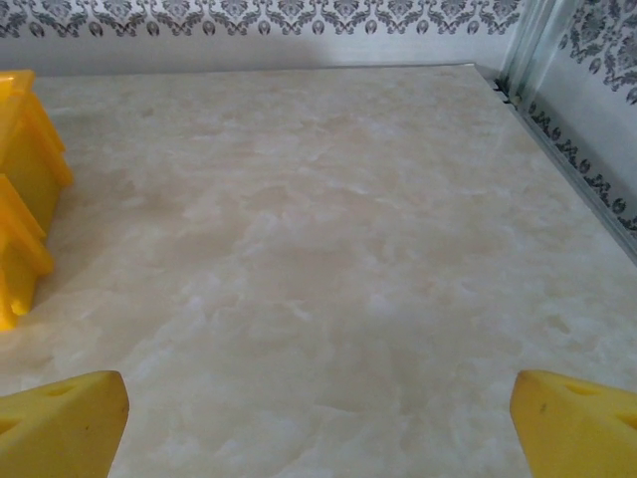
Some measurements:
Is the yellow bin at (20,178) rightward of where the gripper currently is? No
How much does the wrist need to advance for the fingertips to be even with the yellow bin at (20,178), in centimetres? 16.8 centimeters
